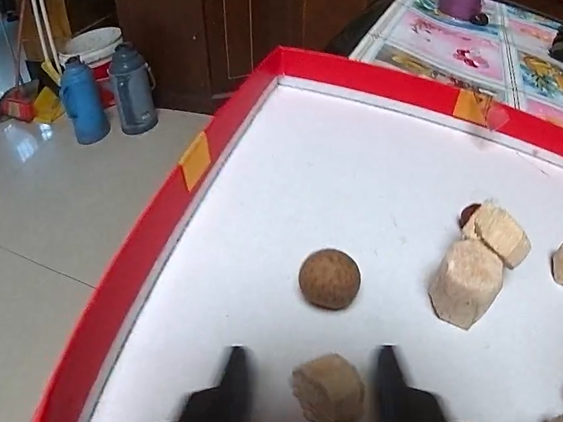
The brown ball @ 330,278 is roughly 2.2cm across.
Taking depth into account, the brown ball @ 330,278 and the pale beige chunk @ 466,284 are 4.8cm apart.
